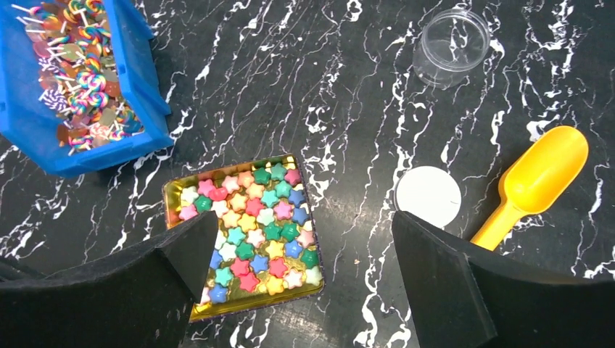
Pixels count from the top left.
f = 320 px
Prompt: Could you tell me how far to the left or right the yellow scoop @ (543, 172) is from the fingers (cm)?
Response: About 28.3 cm right.

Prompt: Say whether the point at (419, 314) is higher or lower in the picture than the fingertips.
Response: In the picture, the point at (419, 314) appears lower than the fingertips.

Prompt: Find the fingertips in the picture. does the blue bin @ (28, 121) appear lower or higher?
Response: In the picture, the blue bin @ (28, 121) appears higher than the fingertips.

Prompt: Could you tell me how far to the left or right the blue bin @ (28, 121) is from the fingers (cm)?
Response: About 33.1 cm left.

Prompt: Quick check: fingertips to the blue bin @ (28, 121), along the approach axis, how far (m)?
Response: Looks like 0.215 m.

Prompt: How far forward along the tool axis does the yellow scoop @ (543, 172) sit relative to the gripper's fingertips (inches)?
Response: The yellow scoop @ (543, 172) is 6.2 in ahead.

